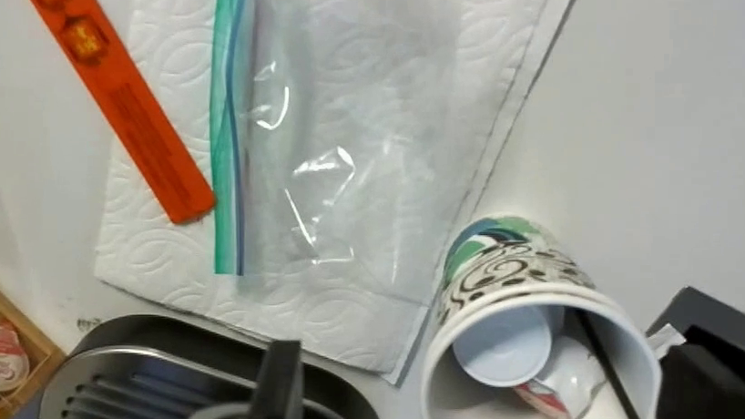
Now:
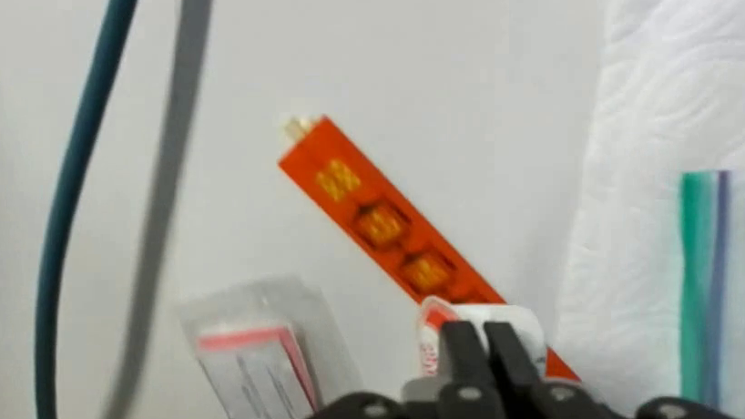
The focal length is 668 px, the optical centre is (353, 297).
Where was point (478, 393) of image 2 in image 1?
on the gripper
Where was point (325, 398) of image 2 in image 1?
out of view
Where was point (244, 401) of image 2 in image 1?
out of view
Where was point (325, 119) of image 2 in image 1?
out of view
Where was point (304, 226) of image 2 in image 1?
out of view
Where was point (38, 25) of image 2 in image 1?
out of view
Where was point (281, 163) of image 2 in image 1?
out of view
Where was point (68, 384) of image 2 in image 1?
out of view
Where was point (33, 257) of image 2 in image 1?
out of view
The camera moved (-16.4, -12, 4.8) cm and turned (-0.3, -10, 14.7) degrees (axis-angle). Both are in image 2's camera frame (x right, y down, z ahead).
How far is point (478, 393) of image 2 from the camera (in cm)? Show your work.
Match in image 1: it moves with the camera, so can't triangulate
Depth ~ 12.8 cm
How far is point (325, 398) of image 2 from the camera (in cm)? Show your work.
Match in image 1: out of view, so can't triangulate
Depth ~ 31.0 cm
